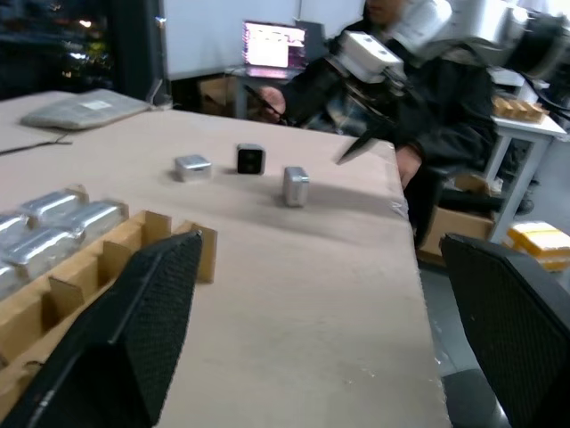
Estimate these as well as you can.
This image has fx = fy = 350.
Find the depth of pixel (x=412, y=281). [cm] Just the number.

31.9

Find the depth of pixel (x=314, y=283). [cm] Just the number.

30.4

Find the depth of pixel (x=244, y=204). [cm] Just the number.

41.5

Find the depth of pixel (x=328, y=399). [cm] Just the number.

21.2

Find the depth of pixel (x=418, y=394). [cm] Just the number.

22.1

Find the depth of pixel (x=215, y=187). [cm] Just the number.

44.4

